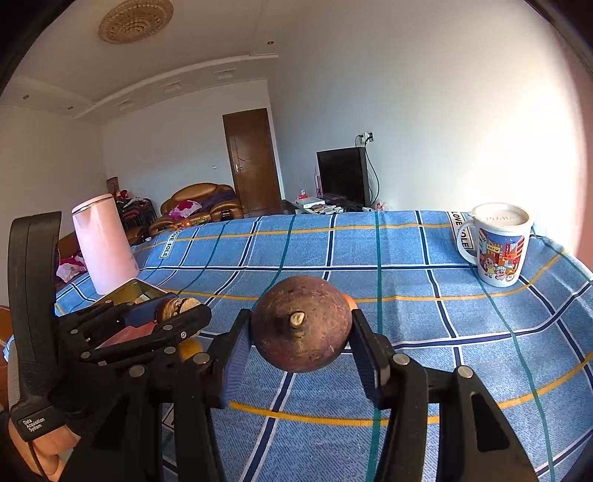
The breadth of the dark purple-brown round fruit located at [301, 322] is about 46 millimetres.
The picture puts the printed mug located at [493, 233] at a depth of 203 millimetres.
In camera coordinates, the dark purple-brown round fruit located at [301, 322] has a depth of 88 millimetres.
